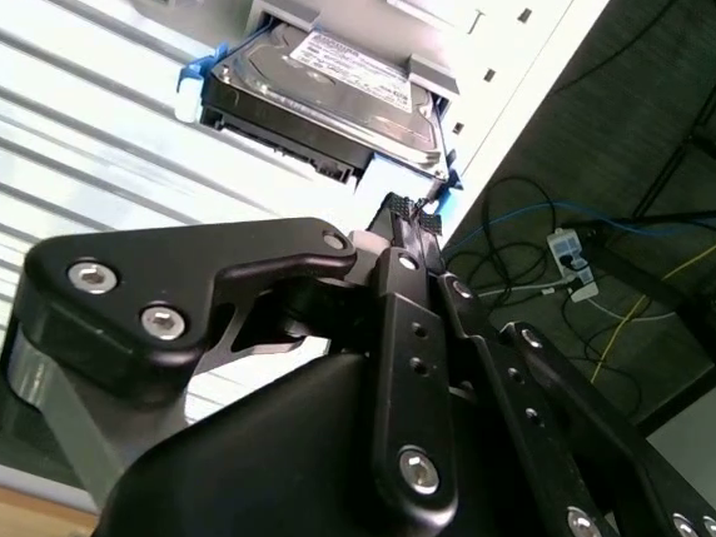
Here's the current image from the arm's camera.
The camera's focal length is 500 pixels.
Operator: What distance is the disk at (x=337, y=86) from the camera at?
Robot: 8.6 inches
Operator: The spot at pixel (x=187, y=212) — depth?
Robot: 15.5 inches
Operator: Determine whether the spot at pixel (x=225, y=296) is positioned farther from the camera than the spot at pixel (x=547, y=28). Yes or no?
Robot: no
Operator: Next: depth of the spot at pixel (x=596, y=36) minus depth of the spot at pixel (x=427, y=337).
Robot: 36.7 inches
